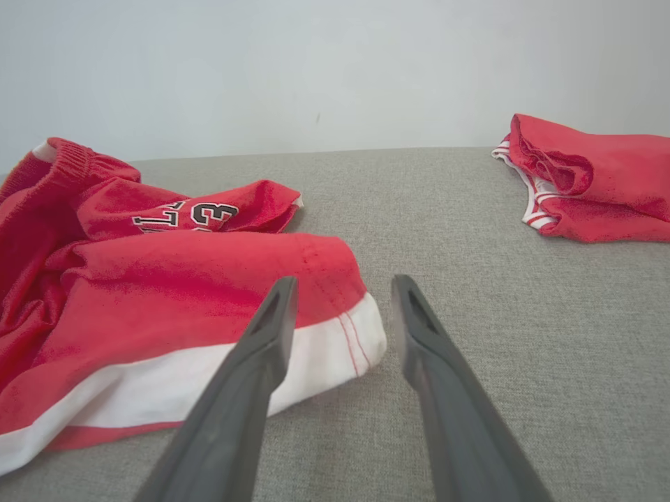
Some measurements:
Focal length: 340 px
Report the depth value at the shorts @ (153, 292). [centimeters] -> 19 cm
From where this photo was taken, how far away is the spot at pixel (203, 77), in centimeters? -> 58 cm
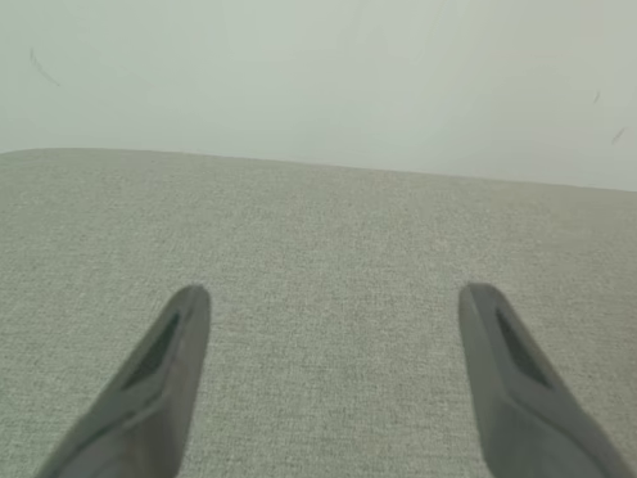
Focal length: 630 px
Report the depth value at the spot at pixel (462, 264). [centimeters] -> 35 cm
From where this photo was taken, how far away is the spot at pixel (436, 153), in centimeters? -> 66 cm
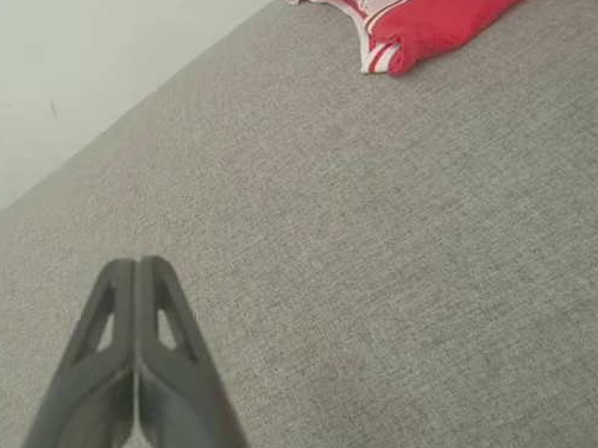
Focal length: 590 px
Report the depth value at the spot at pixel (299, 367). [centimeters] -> 20 cm
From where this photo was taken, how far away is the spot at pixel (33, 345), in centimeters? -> 28 cm
